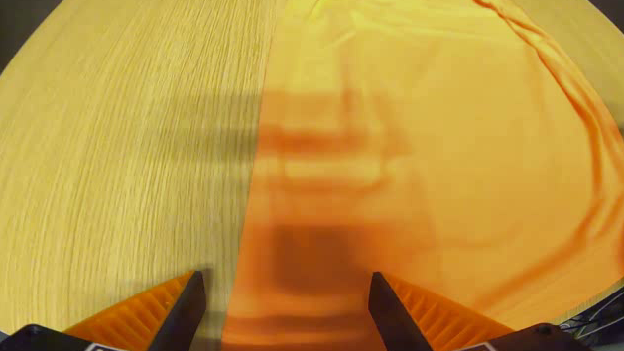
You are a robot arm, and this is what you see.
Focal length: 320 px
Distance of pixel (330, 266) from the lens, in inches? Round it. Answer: 7in
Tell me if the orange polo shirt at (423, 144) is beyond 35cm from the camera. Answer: no
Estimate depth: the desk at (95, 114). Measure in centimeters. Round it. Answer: 20cm
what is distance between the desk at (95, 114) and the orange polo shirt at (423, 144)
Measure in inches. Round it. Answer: 10in
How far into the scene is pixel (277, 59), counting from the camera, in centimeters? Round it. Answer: 24cm
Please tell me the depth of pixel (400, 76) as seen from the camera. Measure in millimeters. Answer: 237mm
